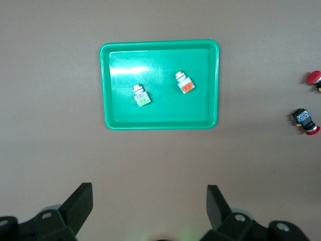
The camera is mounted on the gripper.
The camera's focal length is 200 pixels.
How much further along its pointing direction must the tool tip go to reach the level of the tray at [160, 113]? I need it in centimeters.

44.6 cm.

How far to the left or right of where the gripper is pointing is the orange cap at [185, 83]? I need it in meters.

Just about 0.076 m to the right.

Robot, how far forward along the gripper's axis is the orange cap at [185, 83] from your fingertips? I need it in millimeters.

401 mm forward.

